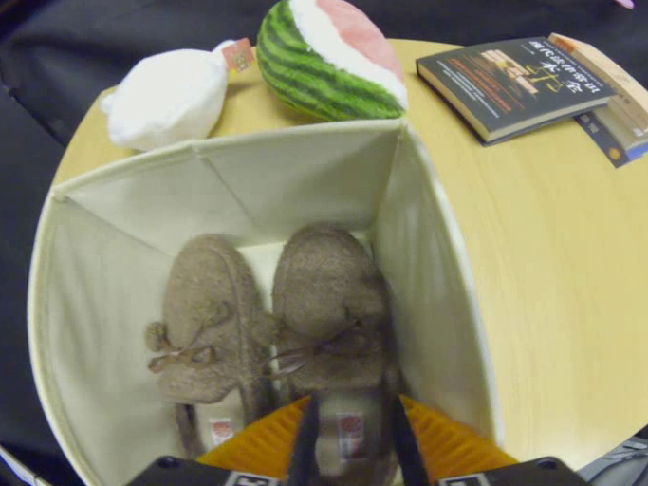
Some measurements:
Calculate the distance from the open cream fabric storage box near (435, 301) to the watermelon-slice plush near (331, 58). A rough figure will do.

10 in.

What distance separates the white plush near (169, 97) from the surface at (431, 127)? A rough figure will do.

12 in.

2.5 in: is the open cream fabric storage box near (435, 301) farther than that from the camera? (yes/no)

Yes.

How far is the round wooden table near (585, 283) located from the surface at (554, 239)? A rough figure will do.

3 in.

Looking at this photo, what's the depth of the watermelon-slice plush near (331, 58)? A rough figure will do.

9 in.

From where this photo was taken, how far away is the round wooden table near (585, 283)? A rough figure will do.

10 in.

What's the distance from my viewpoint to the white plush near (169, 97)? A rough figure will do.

10 in.

